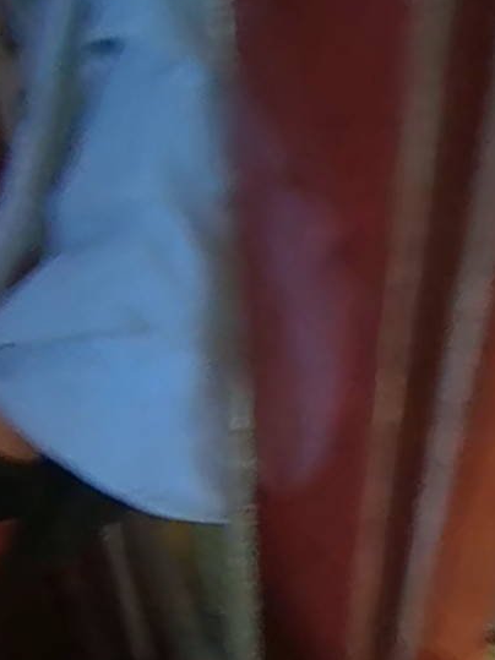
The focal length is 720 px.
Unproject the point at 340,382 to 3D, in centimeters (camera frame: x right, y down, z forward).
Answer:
(3.1, 1.8, 24.8)

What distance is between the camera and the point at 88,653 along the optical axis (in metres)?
1.23

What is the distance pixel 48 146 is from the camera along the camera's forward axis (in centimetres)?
23.1

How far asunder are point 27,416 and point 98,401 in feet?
0.12

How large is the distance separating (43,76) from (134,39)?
3.3 cm

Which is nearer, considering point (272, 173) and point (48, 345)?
point (272, 173)

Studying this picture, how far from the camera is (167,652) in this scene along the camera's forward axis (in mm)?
1237

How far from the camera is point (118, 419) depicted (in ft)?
0.83

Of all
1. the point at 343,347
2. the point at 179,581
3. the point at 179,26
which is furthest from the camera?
the point at 179,581

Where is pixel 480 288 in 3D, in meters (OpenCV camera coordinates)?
(0.052, -0.009, 0.163)

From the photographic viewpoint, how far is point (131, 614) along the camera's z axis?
122.3cm

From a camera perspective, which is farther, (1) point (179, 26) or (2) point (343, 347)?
(2) point (343, 347)

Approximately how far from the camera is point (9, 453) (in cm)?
28.8

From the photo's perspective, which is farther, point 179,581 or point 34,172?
point 179,581

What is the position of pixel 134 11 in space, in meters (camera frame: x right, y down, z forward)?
(-0.031, -0.087, 0.197)

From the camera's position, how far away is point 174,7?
19.6 cm

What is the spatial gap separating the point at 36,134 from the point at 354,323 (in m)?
0.12

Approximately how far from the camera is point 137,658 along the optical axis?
123.2 cm

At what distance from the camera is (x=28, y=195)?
0.24 meters

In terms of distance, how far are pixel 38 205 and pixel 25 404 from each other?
2.98 inches

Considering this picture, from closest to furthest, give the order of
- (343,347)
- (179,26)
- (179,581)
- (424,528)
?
(179,26) → (424,528) → (343,347) → (179,581)
